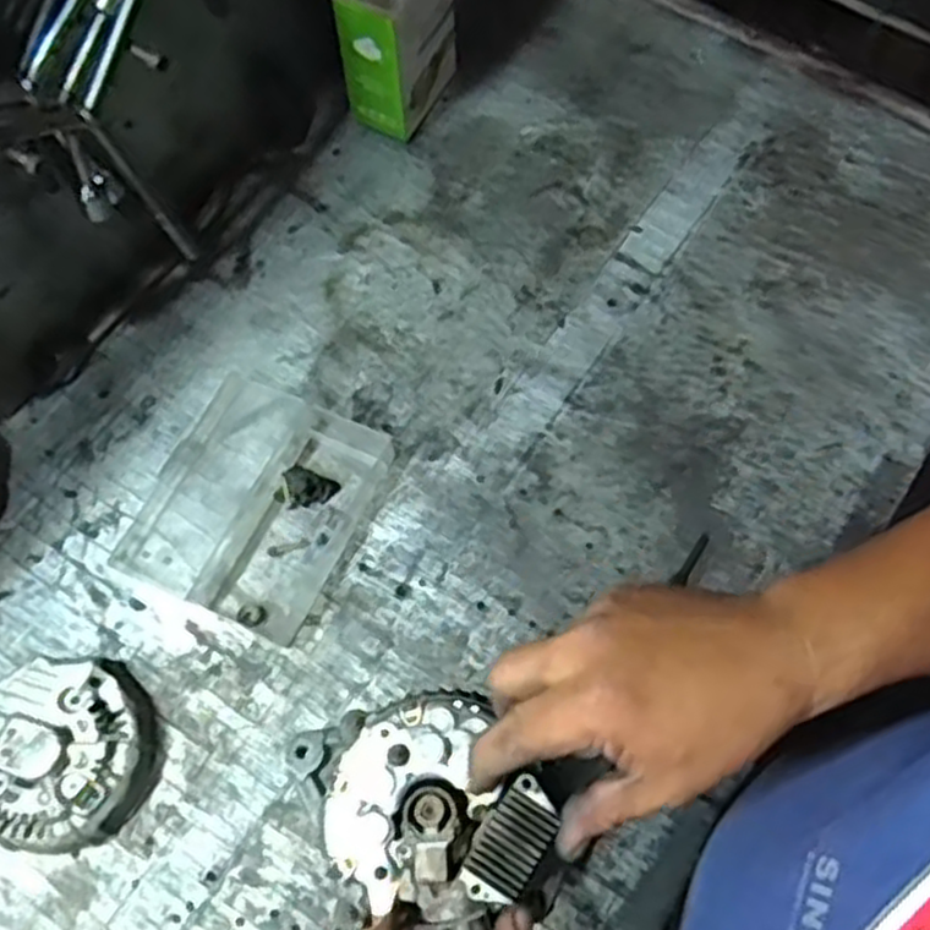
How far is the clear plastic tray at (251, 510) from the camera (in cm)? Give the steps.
Edges: (319, 406), (198, 604)
Physical size ≈ 16.3 cm
Size in the image = √((319 - 198)² + (604 - 406)²) = 232 px
Focal length ≈ 930 px
Distance from the camera = focal length × physical size / size in the image = 930 × 16.3 / 232 = 65.3 cm
